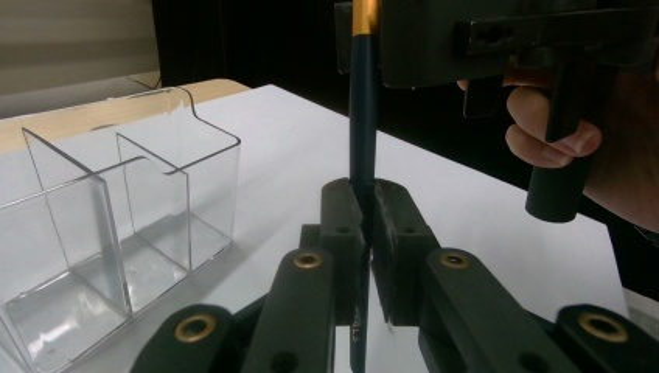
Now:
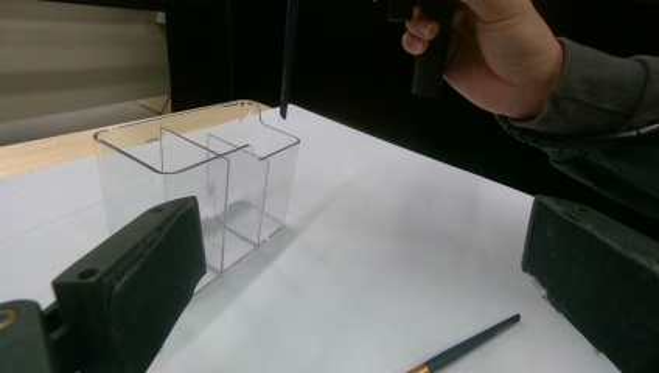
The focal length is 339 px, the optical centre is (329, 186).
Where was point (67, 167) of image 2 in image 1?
out of view
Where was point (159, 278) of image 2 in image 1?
on the gripper
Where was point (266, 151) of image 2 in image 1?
[203, 153]
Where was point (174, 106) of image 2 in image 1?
[164, 82]
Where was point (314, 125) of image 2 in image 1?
[296, 110]
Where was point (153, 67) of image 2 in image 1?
[144, 40]
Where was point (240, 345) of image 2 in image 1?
out of view
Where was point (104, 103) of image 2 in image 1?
[93, 78]
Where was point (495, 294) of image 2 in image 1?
hidden
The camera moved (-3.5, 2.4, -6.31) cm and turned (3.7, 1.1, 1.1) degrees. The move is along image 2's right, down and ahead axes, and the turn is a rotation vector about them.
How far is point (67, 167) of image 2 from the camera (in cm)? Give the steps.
In image 1: out of view, so can't triangulate
Depth ≈ 31.6 cm
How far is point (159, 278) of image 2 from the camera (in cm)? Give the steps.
In image 1: it moves with the camera, so can't triangulate
Depth ≈ 6.8 cm
